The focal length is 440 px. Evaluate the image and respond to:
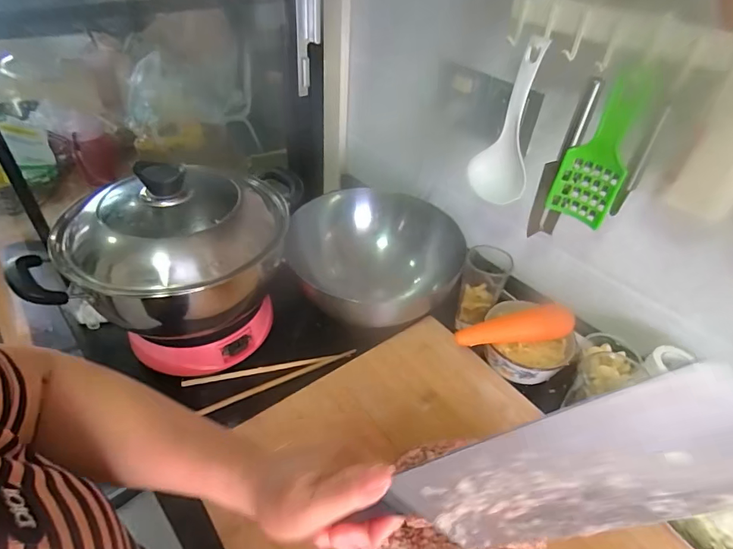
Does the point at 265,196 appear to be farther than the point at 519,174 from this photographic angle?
Yes

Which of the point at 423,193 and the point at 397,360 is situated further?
the point at 423,193

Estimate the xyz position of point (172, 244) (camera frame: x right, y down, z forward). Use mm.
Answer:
(-211, -33, 480)

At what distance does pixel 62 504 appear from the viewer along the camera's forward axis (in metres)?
0.234

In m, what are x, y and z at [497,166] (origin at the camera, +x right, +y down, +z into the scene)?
(0.162, -0.134, 0.547)

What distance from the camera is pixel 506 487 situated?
22.0 centimetres

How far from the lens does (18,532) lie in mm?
197

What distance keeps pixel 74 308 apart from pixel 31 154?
49.5 cm

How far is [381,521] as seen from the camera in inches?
10.80

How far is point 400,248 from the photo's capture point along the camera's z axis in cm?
70.9

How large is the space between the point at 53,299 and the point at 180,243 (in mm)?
134

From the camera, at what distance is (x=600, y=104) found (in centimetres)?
45.5

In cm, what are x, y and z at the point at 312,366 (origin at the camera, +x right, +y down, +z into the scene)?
(-7.8, 13.2, 63.1)

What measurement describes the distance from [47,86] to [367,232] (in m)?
1.275

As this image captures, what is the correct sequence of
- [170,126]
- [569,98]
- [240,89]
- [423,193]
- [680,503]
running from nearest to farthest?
1. [680,503]
2. [569,98]
3. [423,193]
4. [170,126]
5. [240,89]

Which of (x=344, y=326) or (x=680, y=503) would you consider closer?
(x=680, y=503)

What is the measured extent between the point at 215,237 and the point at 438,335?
33.4 cm

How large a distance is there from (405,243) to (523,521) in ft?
1.654

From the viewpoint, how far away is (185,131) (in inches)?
36.74

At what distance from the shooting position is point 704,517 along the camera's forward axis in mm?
435

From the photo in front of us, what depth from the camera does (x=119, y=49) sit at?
64.20 inches

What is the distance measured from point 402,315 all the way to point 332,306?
0.098 m

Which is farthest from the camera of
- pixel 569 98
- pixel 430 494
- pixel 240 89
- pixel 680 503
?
pixel 240 89
